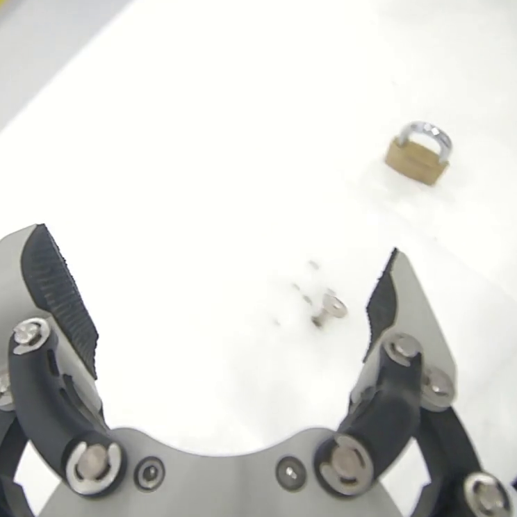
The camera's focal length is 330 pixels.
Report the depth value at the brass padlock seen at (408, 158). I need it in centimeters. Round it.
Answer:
25 centimeters
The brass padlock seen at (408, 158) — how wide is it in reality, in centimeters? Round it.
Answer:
4 centimeters
